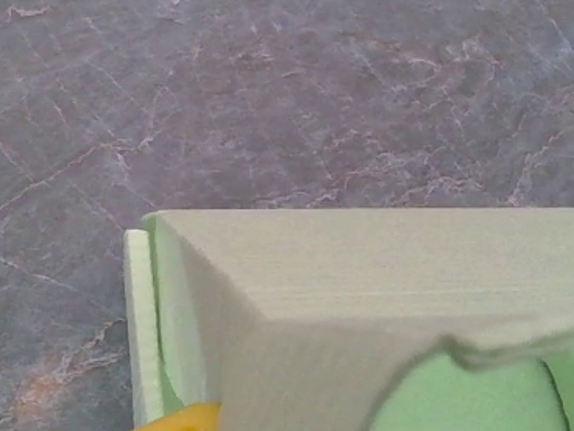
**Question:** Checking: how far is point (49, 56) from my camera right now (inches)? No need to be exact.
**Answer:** 9

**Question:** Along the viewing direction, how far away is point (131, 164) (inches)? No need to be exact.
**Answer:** 8

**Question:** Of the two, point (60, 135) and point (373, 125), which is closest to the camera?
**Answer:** point (60, 135)

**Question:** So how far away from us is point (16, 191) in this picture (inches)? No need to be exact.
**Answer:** 8

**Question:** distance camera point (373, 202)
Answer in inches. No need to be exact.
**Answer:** 10

